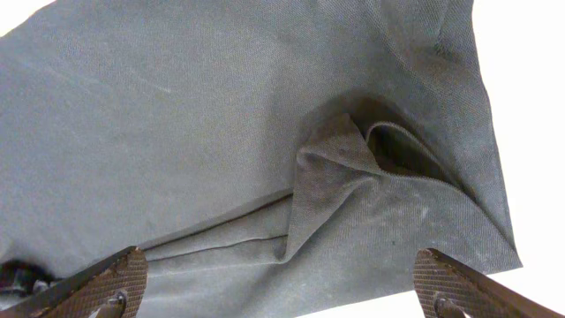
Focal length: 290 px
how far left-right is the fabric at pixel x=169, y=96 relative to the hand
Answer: left 0.077 m
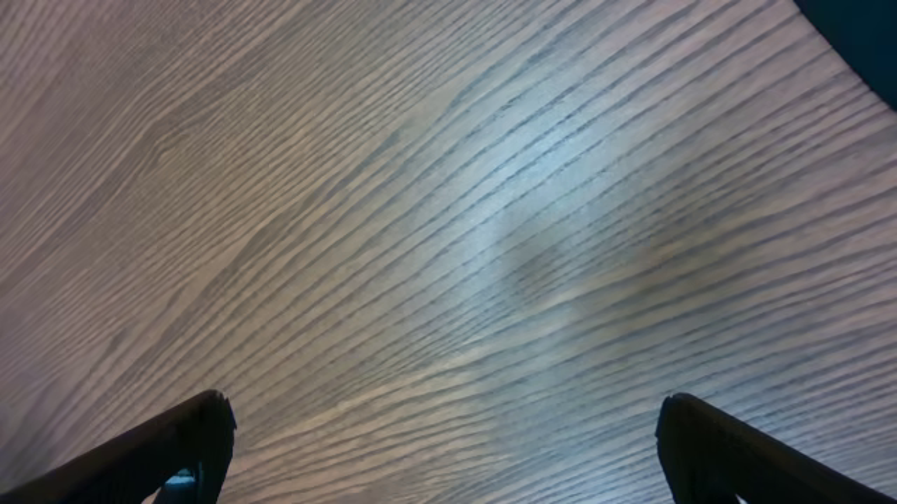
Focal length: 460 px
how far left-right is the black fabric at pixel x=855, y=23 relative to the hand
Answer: right 0.163 m
